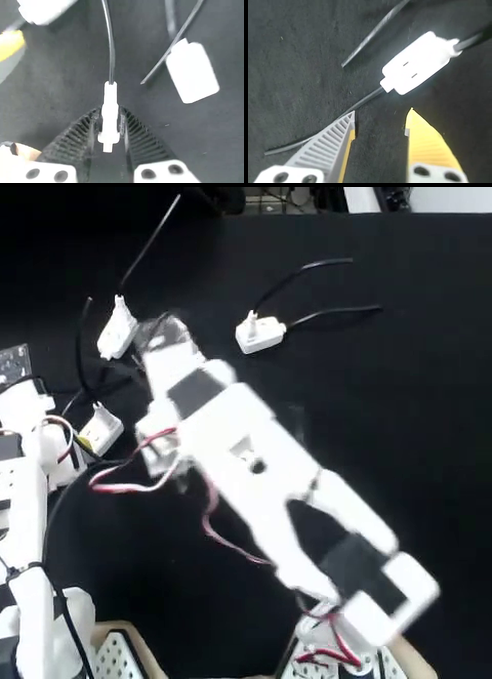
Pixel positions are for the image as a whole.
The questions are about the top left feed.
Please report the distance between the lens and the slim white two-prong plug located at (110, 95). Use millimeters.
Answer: About 125 mm from the camera.
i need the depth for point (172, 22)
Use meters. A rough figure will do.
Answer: 0.16 m or so.
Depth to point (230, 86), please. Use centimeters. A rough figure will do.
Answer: It's 18 cm away.
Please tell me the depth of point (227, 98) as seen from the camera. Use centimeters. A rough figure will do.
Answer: Looks like 18 cm.
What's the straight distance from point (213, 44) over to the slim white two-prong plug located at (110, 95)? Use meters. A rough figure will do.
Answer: I'd say 0.11 m.
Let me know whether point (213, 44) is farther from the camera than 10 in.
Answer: No.
